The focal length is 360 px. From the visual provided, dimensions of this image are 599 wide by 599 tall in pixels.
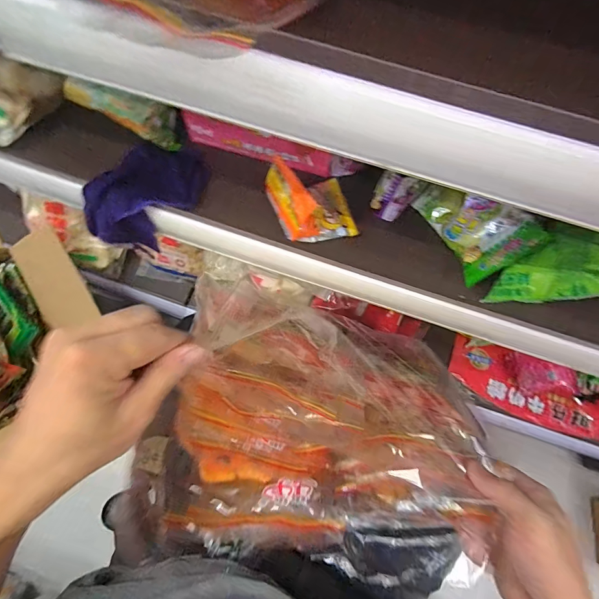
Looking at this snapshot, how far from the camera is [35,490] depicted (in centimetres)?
20.5

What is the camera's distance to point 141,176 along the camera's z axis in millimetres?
448

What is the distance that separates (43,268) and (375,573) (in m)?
0.691

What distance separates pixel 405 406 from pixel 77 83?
0.525m

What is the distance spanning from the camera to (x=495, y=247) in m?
0.421

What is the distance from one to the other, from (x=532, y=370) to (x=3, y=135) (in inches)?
34.58

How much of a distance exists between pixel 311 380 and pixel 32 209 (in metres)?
0.652

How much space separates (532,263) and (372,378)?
0.680ft

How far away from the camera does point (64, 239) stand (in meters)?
0.662

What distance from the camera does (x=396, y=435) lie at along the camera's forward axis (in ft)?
1.053

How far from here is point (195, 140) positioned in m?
0.480

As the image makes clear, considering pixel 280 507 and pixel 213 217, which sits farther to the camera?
pixel 213 217

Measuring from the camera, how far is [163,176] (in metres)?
0.472

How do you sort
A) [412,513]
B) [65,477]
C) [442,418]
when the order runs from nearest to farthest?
[65,477] → [412,513] → [442,418]

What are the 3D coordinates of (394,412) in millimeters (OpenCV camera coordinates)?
(90, 107, 347)

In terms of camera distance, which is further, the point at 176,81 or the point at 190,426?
the point at 190,426

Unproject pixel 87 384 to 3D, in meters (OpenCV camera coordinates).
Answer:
(-0.117, 0.047, 0.201)

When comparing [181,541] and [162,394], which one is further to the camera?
[181,541]

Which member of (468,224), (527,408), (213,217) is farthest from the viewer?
(527,408)

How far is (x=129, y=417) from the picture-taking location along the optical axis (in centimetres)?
21.9

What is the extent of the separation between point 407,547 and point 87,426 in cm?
27.0

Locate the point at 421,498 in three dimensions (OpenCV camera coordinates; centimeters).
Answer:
(10.5, 17.2, 31.5)

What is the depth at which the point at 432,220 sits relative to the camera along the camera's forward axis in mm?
450
